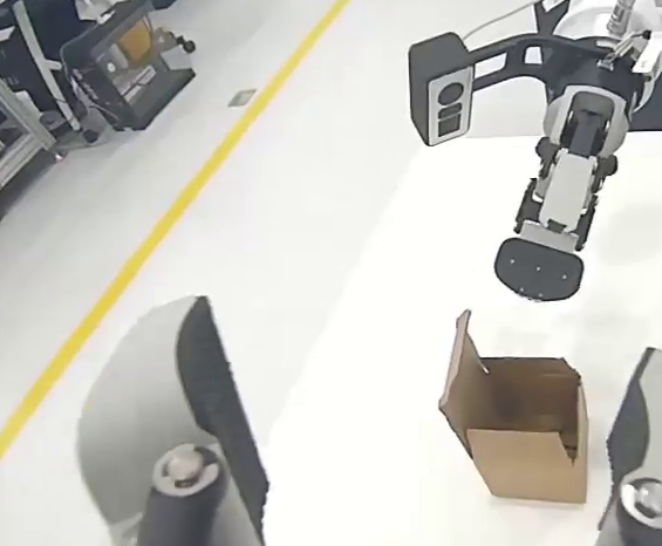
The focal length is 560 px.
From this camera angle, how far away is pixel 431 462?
516 millimetres

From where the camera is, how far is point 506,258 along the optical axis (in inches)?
13.04

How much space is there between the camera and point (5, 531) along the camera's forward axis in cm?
163.5

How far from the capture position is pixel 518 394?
0.46 m

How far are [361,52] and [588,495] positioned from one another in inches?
103.39

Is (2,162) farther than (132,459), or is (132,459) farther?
(2,162)

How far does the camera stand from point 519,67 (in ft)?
1.27

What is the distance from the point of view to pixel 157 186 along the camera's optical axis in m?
2.65

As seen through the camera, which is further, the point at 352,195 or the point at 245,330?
the point at 352,195

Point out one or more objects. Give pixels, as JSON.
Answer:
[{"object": "carton", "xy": [525, 429]}]

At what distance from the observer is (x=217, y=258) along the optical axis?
2.10 m

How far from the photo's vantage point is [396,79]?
247.1 centimetres

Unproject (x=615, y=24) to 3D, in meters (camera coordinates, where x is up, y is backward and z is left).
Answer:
(0.159, -0.349, -0.179)

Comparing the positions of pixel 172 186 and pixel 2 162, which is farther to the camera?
pixel 2 162

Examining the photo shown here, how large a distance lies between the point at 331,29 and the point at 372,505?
2.94 m

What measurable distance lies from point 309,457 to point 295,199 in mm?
1633

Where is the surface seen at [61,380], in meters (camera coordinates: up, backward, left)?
(-0.365, -1.995, 0.909)
